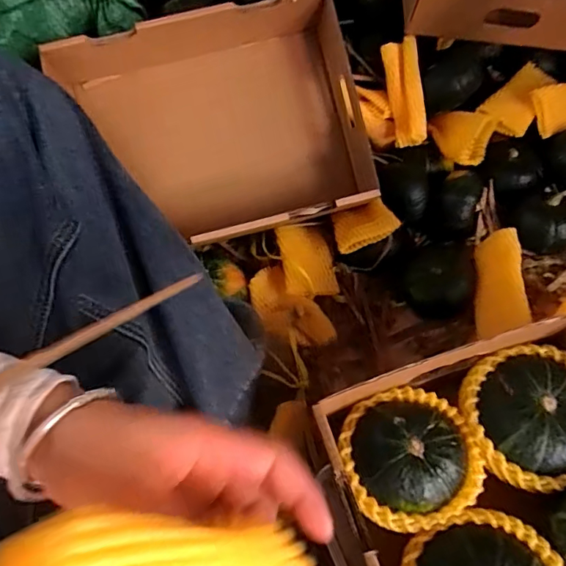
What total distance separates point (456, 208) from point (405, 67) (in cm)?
19.8

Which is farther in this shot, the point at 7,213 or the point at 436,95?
the point at 436,95

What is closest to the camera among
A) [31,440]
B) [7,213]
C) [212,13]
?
[31,440]

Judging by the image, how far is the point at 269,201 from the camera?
673 millimetres

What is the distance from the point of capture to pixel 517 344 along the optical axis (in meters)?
0.443

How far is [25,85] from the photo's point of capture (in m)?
0.342

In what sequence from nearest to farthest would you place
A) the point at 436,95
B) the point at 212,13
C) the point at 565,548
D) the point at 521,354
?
1. the point at 565,548
2. the point at 521,354
3. the point at 212,13
4. the point at 436,95

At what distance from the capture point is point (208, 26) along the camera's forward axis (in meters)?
0.590

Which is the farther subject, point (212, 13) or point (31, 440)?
point (212, 13)

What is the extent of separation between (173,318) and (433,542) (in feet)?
0.895

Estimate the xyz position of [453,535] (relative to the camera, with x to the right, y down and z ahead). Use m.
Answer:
(0.132, 0.195, 0.380)

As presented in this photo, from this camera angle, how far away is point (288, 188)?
2.175 ft

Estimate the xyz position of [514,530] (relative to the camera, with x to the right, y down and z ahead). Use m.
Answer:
(0.177, 0.190, 0.377)

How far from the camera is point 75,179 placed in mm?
366

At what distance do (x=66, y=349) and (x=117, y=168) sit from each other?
209 mm

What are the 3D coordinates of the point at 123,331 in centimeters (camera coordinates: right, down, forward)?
(-12.4, 3.8, 38.4)

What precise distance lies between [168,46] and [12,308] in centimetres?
41.3

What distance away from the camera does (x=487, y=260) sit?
0.598m

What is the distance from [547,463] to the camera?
1.284ft

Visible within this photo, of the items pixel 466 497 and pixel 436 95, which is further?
pixel 436 95

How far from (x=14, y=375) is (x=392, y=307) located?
1.579ft

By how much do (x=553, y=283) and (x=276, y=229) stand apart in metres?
0.360

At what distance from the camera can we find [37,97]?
1.148ft
